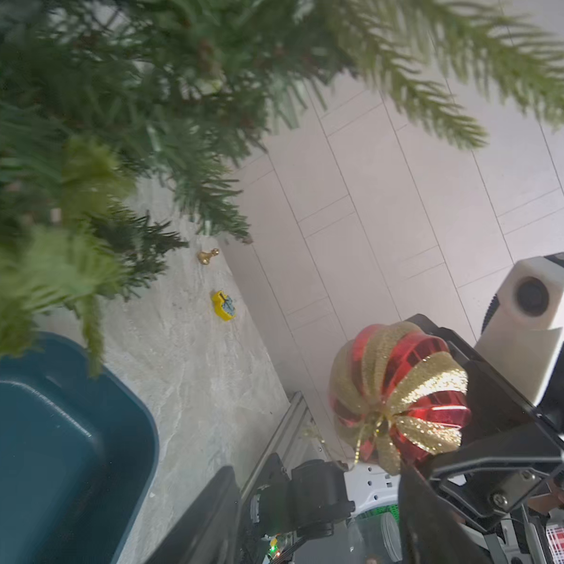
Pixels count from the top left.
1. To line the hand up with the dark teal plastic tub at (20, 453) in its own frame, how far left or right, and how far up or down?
Left by 24 cm and down by 13 cm.
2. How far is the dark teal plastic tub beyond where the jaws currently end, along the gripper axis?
Roughly 11 cm.
